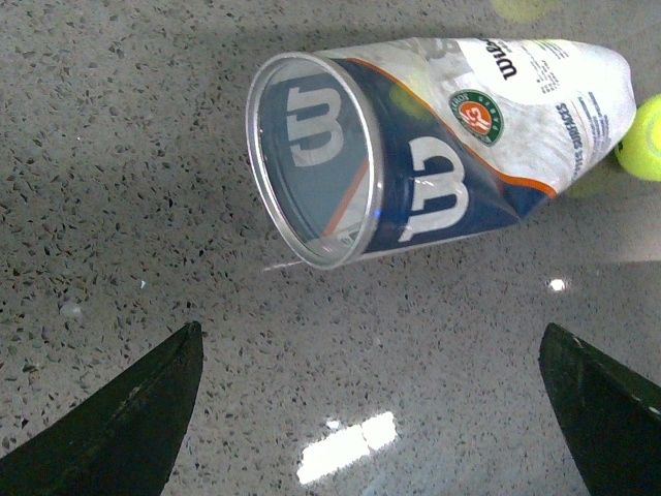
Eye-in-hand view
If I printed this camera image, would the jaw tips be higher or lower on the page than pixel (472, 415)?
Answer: In the camera image, the jaw tips appear higher than pixel (472, 415).
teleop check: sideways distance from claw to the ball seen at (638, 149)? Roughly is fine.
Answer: Roughly 23 centimetres right for the ball seen at (638, 149).
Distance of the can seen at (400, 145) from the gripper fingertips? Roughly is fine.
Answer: 6 centimetres from the fingertips.
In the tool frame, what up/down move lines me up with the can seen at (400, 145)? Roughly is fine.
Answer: The up/down offset of the can seen at (400, 145) from the tool axis, in the gripper frame, is 4 centimetres up.
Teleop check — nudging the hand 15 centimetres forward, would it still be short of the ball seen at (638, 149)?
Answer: Yes.
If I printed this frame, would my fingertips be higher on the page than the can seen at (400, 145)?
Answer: No.
